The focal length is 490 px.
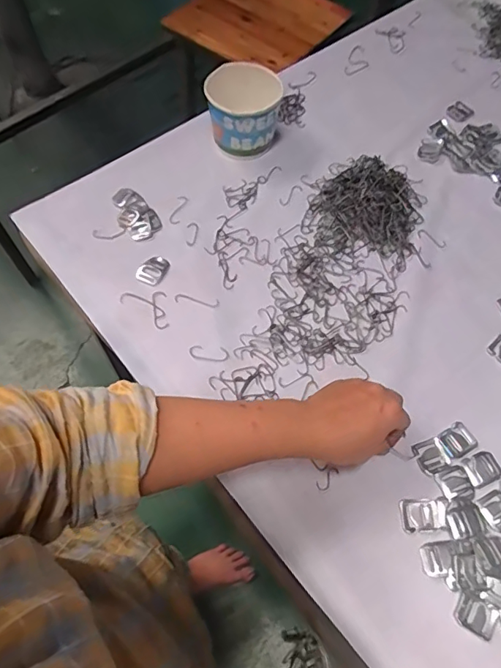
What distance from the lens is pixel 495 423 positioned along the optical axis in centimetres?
49.9

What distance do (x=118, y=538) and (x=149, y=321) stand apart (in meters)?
0.230

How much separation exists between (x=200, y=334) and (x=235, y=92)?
326 mm

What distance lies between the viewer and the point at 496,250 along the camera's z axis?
608mm

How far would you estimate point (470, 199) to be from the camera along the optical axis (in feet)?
2.120

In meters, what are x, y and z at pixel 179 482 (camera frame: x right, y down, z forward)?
(-0.054, 0.114, 0.371)

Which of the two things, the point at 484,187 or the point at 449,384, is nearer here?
the point at 449,384

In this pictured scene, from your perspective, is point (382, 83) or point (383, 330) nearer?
point (383, 330)

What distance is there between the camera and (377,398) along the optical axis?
419 mm

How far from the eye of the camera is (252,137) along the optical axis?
2.097ft

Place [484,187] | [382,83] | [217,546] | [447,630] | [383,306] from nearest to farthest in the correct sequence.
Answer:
[447,630]
[383,306]
[484,187]
[382,83]
[217,546]

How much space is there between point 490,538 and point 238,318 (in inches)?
13.06

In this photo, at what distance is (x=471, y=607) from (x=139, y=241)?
517 millimetres

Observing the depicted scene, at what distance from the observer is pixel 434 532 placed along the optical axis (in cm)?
44.4

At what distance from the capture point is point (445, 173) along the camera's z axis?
26.10 inches

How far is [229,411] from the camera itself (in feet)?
1.247

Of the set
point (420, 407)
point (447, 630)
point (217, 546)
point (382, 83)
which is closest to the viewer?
point (447, 630)

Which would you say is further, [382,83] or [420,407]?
[382,83]

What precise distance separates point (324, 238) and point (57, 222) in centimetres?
32.4

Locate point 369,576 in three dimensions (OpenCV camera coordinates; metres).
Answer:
(0.110, 0.225, 0.438)

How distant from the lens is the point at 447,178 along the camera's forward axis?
66.0cm

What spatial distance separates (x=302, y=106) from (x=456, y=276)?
13.10 inches

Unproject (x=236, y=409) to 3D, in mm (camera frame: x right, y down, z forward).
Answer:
(-11, 59, 383)
